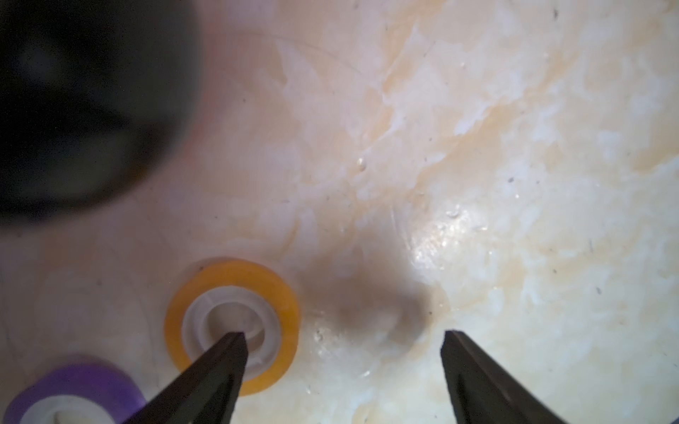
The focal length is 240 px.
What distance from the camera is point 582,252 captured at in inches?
4.20

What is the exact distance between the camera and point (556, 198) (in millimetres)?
102

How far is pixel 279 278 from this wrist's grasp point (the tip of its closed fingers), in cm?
3.6

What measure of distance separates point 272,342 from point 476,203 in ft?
0.343

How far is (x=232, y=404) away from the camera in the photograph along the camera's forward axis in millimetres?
88

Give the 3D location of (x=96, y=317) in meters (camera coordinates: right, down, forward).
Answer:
(-0.104, 0.043, 0.100)

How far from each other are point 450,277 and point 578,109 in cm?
8.3

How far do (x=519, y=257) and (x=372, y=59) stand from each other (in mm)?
101

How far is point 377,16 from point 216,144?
0.246 feet

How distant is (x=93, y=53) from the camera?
8.4cm

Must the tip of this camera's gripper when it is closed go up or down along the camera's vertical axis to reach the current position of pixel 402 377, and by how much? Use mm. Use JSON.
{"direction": "down", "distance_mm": 24}

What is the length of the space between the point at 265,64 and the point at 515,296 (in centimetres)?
14.0

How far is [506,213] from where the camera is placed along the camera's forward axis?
0.102m

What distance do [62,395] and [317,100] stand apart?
15.6 cm

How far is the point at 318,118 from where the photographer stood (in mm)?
92

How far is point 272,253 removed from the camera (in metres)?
0.100

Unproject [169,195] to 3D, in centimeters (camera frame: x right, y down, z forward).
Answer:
(-6.8, -0.5, 9.4)

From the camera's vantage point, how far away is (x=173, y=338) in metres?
0.103

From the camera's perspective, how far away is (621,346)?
11.5cm

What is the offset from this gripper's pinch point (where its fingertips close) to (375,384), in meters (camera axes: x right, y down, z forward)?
(0.016, 0.027, 0.017)

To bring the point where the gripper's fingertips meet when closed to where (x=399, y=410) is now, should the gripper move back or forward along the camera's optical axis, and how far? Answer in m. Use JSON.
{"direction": "forward", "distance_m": 0.020}

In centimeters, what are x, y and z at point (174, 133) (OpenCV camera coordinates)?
(-6.4, -2.7, 9.0)

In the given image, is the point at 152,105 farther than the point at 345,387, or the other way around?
the point at 345,387
